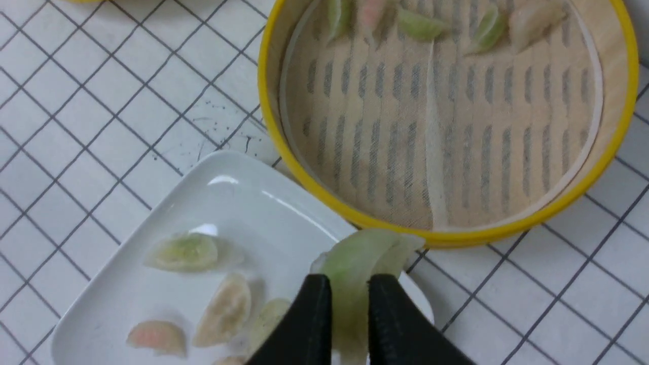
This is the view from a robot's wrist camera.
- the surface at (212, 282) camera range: 35.5 centimeters
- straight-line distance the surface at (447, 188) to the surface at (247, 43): 20.2 centimeters
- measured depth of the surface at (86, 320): 36.3 centimeters
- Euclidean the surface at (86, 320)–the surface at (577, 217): 39.2 centimeters
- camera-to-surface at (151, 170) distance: 36.9 centimeters
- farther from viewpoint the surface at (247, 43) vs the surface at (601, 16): The surface at (247, 43)
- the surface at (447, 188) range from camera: 33.6 centimeters
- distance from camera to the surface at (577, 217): 35.7 centimeters
